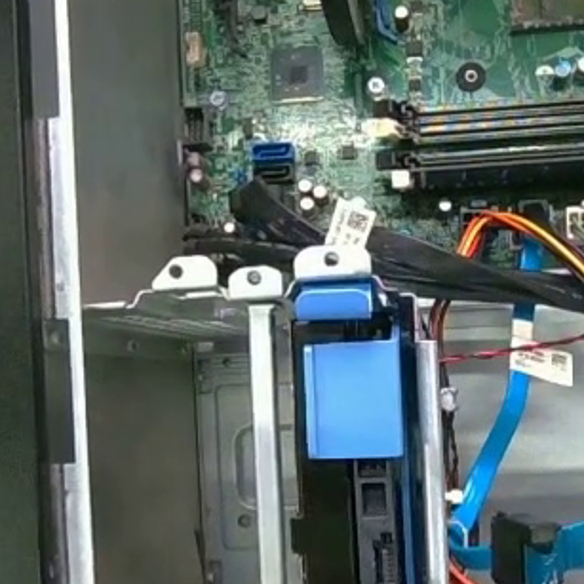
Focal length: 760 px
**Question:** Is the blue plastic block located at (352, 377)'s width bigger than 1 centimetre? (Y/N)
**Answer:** Y

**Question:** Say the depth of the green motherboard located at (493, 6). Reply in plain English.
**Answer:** From the lens, the green motherboard located at (493, 6) is about 12.1 inches away.

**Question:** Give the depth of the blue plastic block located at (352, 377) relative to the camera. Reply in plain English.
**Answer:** The range from the camera to the blue plastic block located at (352, 377) is 6.7 inches.

